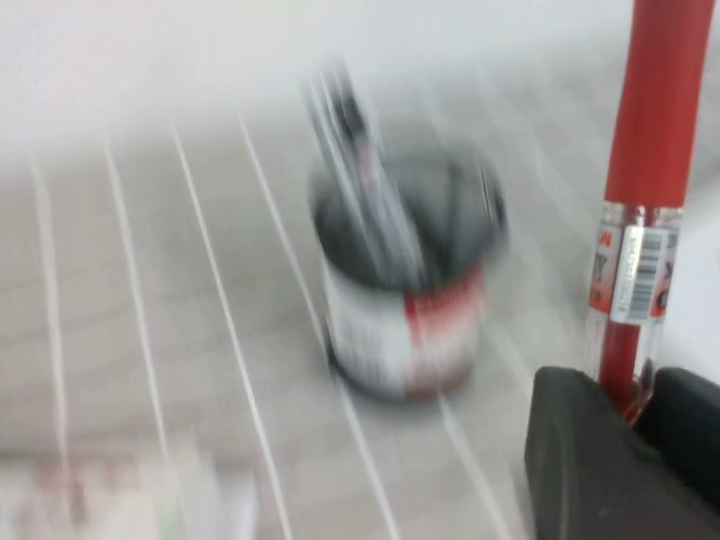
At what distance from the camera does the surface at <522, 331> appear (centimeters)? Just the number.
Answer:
41.7
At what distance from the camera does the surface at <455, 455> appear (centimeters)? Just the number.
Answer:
36.2
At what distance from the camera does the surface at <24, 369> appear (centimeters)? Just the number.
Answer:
40.1
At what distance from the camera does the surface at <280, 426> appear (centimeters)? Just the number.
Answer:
37.4
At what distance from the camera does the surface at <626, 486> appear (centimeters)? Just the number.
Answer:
7.2
